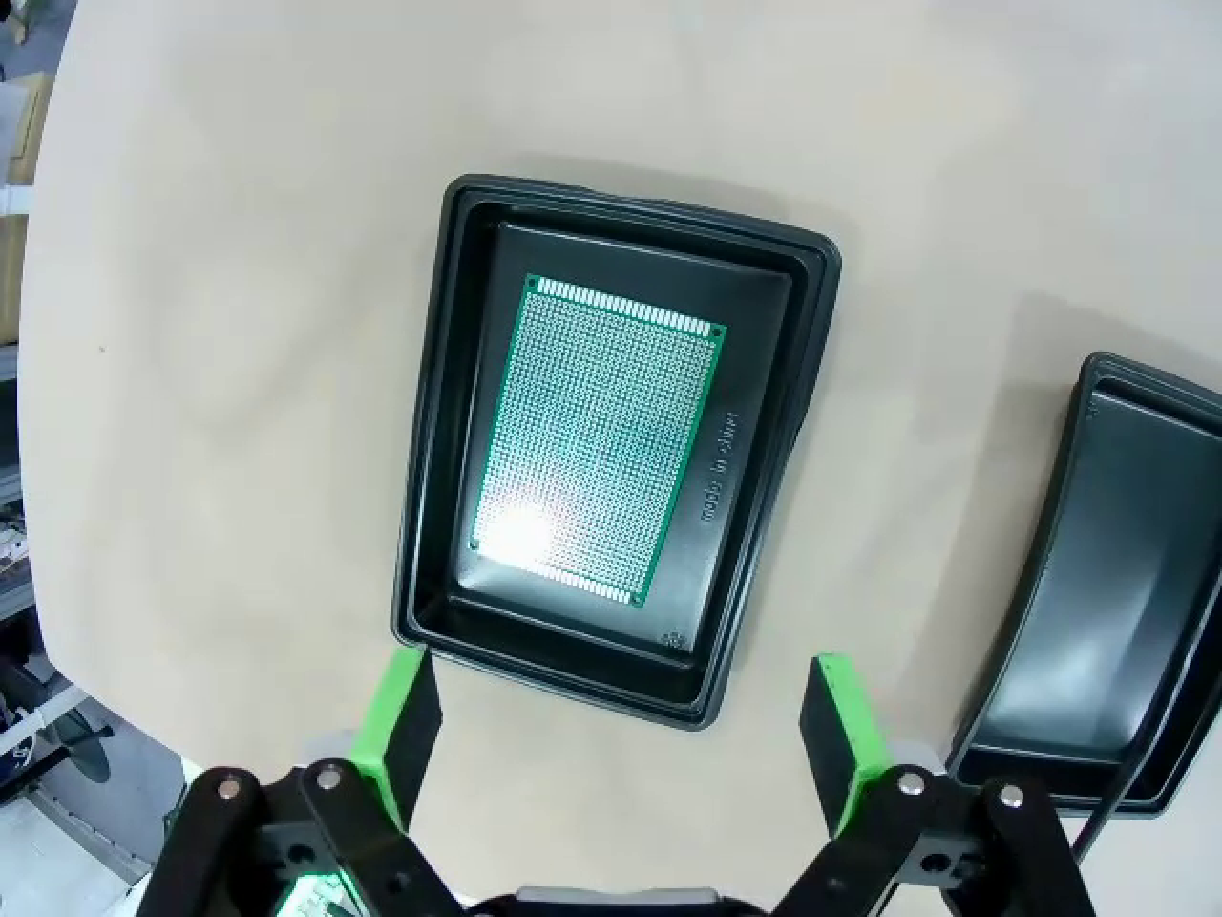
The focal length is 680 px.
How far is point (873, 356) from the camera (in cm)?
23.9
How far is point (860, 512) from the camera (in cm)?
25.4
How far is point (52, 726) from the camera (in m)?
1.817
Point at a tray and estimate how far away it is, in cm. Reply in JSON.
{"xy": [631, 629], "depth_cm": 28.4}
